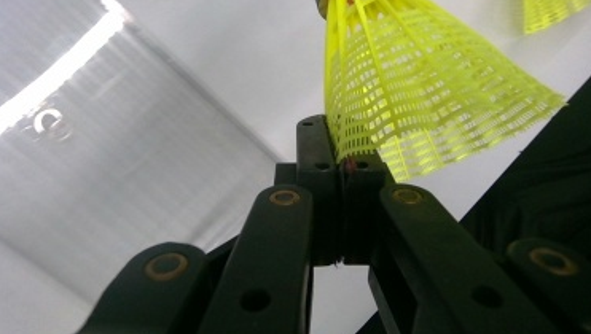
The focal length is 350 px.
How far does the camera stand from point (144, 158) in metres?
0.218

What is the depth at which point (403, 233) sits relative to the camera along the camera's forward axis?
0.067 metres

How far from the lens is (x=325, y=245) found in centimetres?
8.9

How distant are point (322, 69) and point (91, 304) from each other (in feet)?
0.698

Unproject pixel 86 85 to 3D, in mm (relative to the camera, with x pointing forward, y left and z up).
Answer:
(208, 123, 49)

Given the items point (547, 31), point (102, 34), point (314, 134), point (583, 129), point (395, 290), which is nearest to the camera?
point (395, 290)

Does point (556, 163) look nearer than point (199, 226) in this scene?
No

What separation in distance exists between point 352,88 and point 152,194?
0.172 m

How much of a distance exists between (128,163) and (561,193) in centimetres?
39.1

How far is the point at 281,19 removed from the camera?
219 millimetres

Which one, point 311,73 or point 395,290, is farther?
point 311,73

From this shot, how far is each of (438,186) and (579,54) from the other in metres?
0.151

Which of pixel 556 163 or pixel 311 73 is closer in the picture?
pixel 311 73

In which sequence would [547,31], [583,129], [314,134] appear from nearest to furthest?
[314,134] < [547,31] < [583,129]

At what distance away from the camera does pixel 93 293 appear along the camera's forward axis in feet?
0.735

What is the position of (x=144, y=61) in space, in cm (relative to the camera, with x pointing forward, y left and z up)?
(21.1, 9.1, 6.4)

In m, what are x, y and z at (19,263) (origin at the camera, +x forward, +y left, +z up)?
(0.215, 0.167, -0.058)

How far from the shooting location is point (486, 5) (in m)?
0.238

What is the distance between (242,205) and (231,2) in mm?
129

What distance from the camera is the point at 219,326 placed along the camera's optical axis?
48 millimetres

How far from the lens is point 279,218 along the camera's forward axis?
0.072 m

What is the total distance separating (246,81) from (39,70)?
11.7 centimetres

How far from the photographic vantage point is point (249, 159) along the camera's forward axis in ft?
0.748
